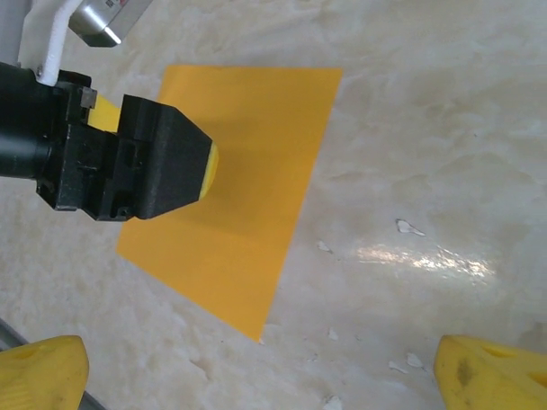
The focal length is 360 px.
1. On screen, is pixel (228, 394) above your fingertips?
No.
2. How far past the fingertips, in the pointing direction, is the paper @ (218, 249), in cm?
Approx. 17.5 cm.
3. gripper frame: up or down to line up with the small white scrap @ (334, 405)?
Shift down.
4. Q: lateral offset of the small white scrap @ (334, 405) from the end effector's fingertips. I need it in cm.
Maybe 4.5 cm right.
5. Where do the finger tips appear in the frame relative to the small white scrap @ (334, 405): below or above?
In the frame, the finger tips are above the small white scrap @ (334, 405).
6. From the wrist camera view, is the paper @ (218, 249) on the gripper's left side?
yes
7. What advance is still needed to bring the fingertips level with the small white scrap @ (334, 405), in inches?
Looks like 2.9 in.
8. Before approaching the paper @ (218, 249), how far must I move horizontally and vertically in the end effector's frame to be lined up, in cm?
Move the gripper 3.2 cm left and 7.1 cm down.
